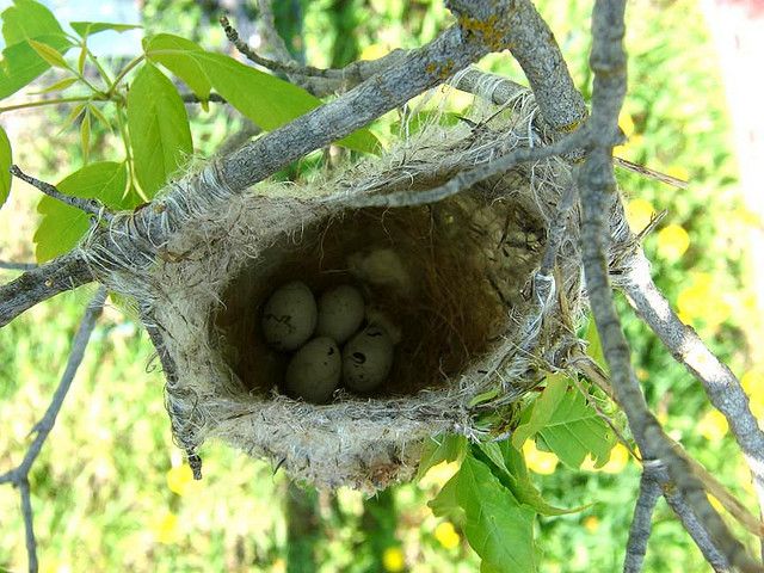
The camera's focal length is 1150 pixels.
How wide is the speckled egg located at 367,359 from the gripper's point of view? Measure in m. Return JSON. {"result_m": 0.016}
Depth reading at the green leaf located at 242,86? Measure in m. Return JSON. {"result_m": 0.255}
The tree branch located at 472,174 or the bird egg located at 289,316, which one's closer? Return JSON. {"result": "tree branch"}
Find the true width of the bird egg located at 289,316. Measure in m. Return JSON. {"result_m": 0.017}
